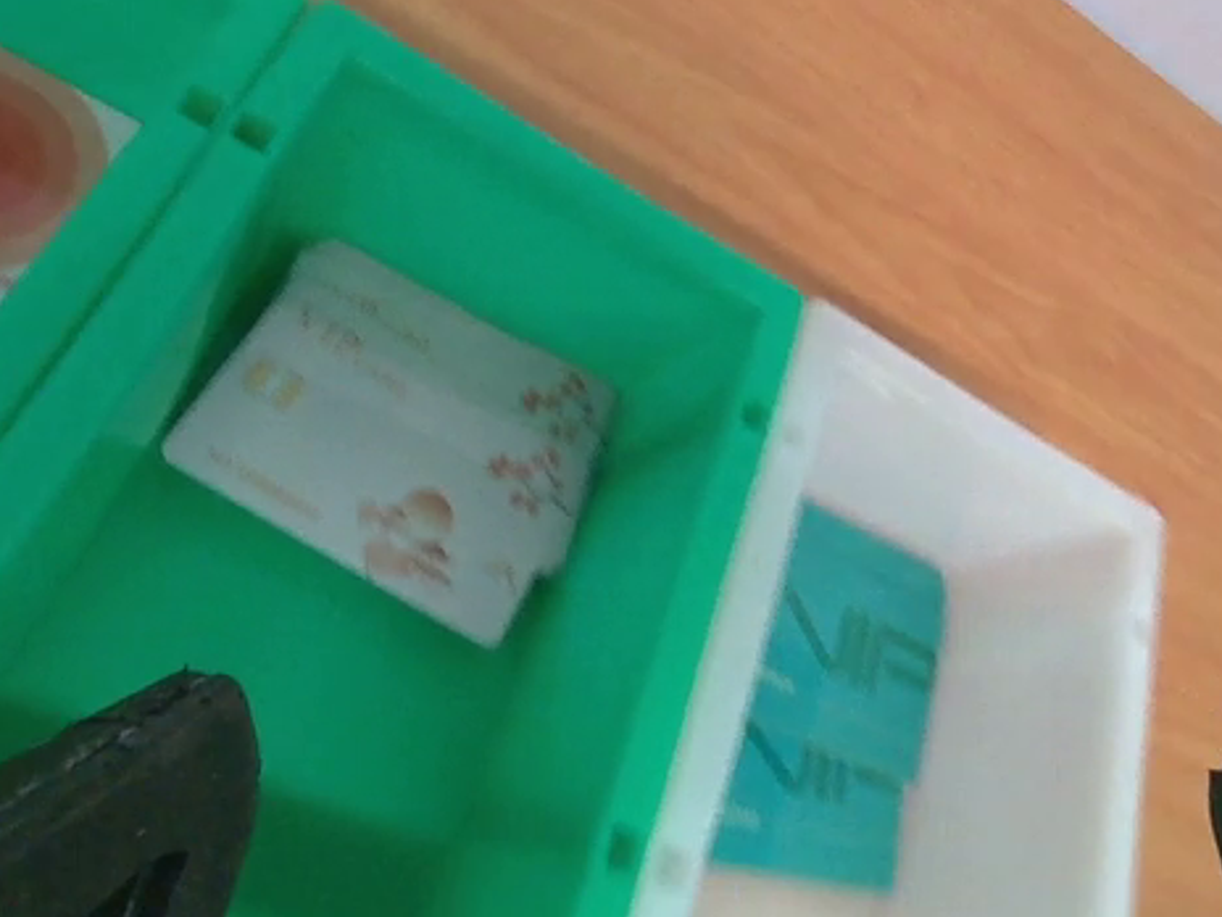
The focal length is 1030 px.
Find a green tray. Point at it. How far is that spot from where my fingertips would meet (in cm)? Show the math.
Where the fingertips would meet: pixel (733, 737), depth ≈ 9.5 cm
Green tray: pixel (462, 794), depth ≈ 23.8 cm
Ahead = object depth - fingertip depth = 23.8 - 9.5 = 14.3 cm
Right of the fingertips ≈ -6.2 cm
Down from the fingertips ≈ 6.4 cm
Distance = √(ahead² + right² + down²) = √(14.3² + (-6.2)² + 6.4²) = 16.8 cm
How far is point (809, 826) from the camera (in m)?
0.273
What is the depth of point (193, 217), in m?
0.175
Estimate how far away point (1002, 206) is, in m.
0.408
